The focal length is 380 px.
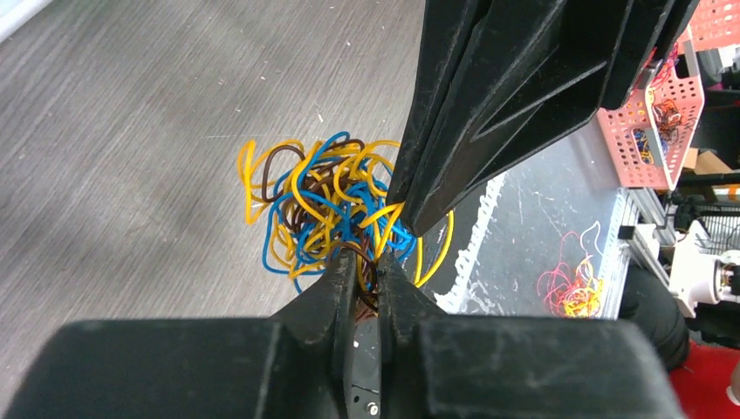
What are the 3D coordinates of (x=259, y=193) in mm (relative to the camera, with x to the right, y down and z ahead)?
(-86, -15, 294)

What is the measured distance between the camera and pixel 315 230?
6.30 inches

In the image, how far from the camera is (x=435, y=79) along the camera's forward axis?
0.350 ft

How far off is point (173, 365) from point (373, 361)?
1.172 ft

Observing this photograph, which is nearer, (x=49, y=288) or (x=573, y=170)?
(x=49, y=288)

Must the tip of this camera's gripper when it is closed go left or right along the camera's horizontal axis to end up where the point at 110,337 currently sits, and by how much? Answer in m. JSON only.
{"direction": "left", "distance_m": 0.021}

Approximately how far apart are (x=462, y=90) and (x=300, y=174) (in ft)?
0.252

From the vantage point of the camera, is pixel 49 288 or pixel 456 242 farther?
pixel 456 242

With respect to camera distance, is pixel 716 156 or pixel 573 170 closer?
pixel 573 170

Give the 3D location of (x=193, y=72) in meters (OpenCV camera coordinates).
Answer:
(-0.125, -0.099, 0.266)

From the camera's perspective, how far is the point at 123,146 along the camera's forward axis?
0.789 feet

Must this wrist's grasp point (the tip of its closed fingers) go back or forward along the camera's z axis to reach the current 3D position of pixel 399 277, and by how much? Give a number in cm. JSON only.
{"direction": "back", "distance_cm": 3.7}

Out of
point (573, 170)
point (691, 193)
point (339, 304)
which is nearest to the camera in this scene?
point (339, 304)

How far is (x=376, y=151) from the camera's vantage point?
0.366 meters

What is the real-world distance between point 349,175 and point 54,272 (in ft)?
0.643

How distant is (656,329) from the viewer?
0.762 m

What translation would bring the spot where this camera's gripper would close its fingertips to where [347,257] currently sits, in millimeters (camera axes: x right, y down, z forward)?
(-5, -2, -16)

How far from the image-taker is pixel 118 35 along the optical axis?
23.9 centimetres

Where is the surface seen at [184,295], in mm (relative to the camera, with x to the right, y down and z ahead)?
(-130, 59, 263)

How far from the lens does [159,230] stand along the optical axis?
0.832 feet

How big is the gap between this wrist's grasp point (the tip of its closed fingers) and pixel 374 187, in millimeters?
28

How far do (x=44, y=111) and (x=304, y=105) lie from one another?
6.74 inches

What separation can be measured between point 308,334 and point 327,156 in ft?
0.335

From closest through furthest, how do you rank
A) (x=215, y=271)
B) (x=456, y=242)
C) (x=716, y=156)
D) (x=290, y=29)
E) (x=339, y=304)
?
(x=339, y=304), (x=215, y=271), (x=290, y=29), (x=456, y=242), (x=716, y=156)

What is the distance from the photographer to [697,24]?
2.687ft

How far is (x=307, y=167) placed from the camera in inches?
6.11

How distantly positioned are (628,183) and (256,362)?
857 mm
